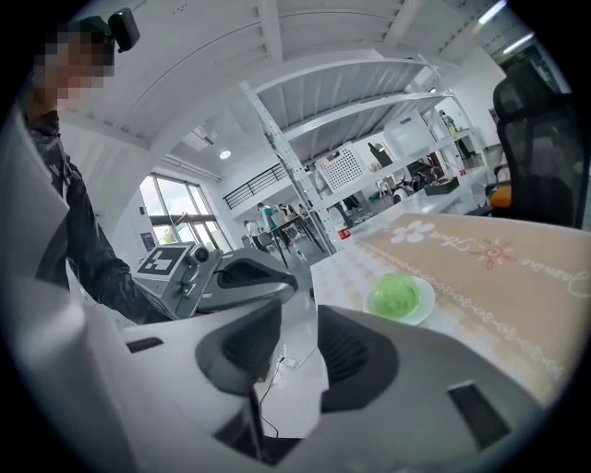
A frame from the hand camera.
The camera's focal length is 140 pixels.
the vegetable observed depth	0.21 meters
